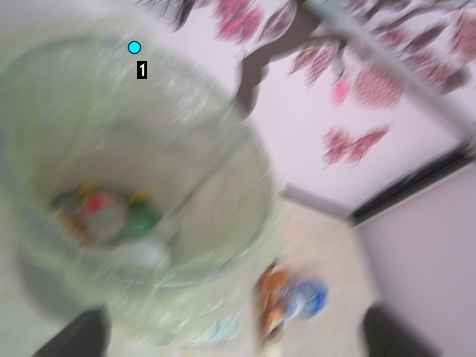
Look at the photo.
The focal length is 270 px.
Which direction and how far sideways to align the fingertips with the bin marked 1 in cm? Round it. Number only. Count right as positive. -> -11
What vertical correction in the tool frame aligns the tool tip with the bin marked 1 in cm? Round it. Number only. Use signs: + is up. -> 6
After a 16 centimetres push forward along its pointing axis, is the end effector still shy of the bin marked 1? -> yes
